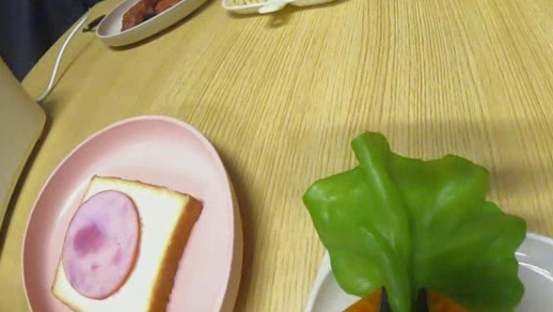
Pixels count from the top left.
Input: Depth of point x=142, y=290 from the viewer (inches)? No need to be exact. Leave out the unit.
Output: 7
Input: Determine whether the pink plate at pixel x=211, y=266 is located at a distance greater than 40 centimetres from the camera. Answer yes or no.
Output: no
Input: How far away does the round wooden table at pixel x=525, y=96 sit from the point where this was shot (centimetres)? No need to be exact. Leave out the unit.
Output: 19
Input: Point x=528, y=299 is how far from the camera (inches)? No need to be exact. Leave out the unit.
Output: 5
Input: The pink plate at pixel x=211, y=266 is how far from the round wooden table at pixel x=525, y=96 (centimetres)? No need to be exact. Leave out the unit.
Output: 24
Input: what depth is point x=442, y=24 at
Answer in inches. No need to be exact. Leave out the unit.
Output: 11
